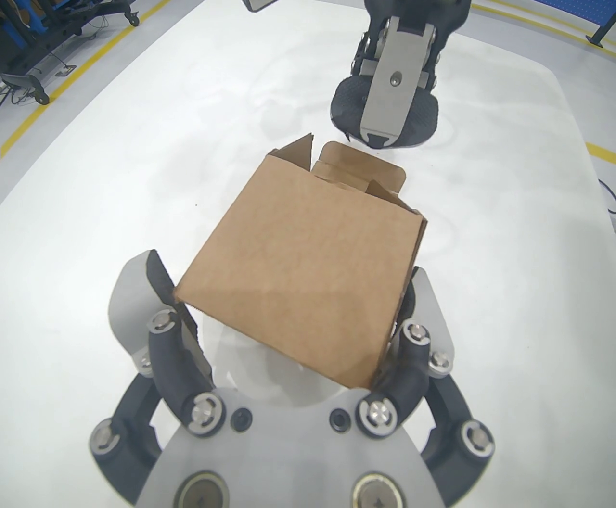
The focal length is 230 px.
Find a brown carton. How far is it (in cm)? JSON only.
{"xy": [306, 265], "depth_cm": 9.6}
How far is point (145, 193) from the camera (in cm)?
20.2
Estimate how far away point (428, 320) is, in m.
0.089
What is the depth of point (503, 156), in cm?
23.4
